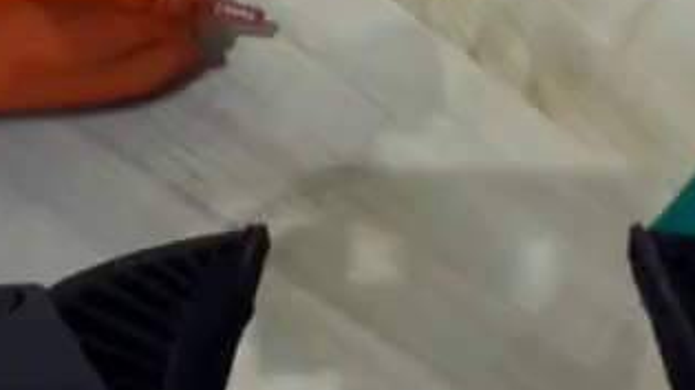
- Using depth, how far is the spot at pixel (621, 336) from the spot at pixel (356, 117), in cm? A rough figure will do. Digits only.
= 18
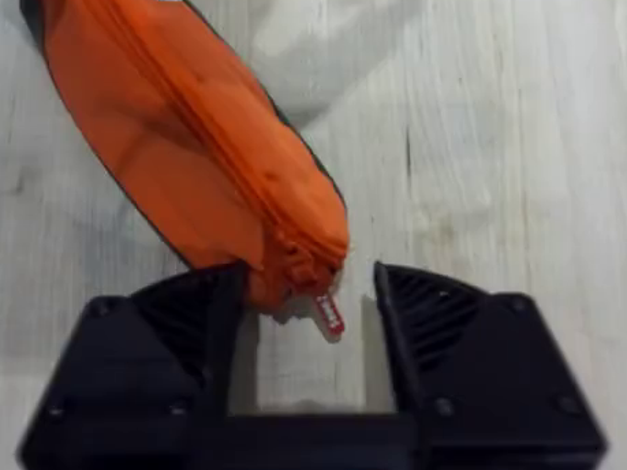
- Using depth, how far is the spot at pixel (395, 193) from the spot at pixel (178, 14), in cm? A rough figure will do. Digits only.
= 14
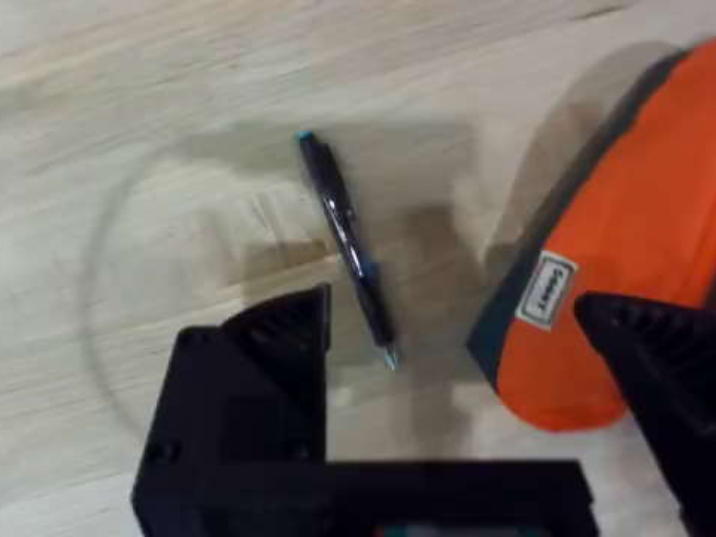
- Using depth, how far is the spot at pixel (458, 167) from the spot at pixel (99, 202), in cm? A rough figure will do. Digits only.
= 21
